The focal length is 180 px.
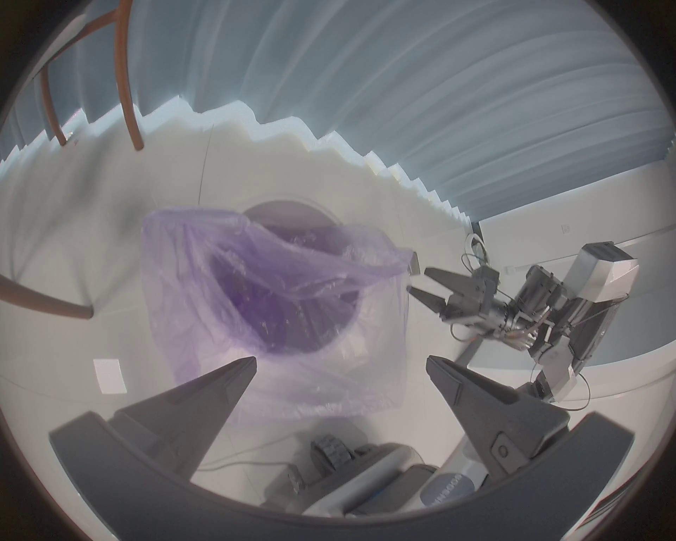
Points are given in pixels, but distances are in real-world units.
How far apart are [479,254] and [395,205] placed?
115.4 cm

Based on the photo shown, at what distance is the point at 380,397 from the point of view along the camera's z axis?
1.895ft

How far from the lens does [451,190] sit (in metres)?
1.007

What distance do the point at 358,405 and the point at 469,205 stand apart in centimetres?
152.8

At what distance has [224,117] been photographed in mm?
411

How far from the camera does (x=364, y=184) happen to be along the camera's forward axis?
2.362 feet

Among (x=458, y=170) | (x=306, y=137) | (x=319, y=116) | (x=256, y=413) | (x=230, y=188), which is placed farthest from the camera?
(x=458, y=170)

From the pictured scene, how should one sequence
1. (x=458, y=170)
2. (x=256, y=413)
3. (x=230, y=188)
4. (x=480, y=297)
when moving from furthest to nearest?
1. (x=458, y=170)
2. (x=230, y=188)
3. (x=256, y=413)
4. (x=480, y=297)

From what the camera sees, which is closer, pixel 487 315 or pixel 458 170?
pixel 487 315

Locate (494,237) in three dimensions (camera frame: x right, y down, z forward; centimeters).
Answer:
(151.4, -32.3, 140.7)

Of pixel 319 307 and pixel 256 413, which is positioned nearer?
pixel 319 307

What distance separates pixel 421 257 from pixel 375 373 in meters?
0.587

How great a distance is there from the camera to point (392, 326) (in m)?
0.667

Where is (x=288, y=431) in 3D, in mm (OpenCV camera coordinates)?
(-131, 433, 386)

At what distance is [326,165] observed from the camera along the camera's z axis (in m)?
0.633

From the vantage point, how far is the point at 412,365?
2.303ft

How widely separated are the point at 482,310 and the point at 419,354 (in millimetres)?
679

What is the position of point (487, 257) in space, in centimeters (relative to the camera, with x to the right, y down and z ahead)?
(141.6, -13.4, 142.1)

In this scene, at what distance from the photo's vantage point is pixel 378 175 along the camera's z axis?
2.580 feet

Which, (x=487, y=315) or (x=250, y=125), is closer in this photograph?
(x=487, y=315)

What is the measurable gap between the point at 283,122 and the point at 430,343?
115.0 centimetres

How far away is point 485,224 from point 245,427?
2.200 metres

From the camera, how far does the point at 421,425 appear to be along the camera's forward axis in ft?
2.210
